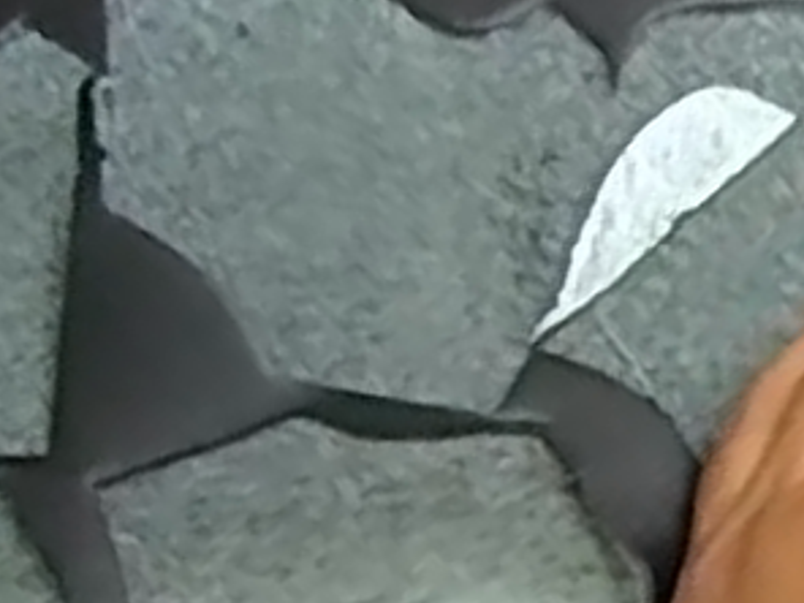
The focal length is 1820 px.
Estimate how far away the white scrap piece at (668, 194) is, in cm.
36.0
